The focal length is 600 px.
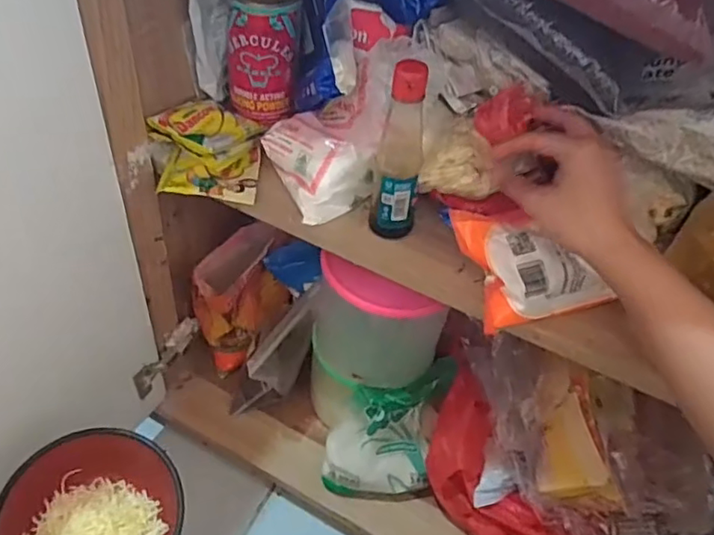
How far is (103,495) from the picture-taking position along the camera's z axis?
0.519m

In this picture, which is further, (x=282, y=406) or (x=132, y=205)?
(x=282, y=406)

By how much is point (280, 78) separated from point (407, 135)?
6.69 inches

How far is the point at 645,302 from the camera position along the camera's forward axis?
15.10 inches

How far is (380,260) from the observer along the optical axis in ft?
1.777

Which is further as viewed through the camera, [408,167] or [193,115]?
[193,115]

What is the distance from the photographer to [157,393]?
764mm

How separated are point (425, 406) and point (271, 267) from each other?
0.846 feet

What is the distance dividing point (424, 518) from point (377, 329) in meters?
0.273

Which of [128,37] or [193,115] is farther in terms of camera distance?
[193,115]

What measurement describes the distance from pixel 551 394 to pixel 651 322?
301 millimetres

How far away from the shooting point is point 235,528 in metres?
0.782

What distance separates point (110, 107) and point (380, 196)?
0.239 metres

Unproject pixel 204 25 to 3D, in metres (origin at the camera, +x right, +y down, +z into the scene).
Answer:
(-0.146, -0.230, 0.552)

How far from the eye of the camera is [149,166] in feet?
1.873

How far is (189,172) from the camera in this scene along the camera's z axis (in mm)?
557

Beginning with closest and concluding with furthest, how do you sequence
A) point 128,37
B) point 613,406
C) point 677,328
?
point 677,328 < point 128,37 < point 613,406

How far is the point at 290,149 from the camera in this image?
0.544 meters

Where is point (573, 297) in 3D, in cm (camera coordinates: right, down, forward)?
(17.8, 2.4, 50.5)

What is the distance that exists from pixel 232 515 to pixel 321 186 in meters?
0.495

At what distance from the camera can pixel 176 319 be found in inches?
30.28

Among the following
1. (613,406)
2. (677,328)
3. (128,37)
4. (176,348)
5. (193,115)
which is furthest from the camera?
(176,348)

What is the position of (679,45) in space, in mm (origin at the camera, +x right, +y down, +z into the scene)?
(218, -151, 415)
